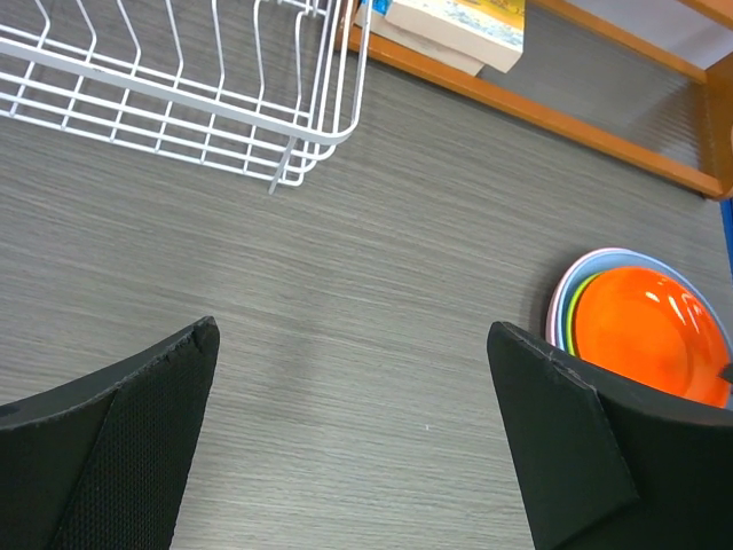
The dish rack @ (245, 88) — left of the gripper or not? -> yes
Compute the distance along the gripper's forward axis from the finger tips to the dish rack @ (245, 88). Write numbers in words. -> twenty-eight centimetres
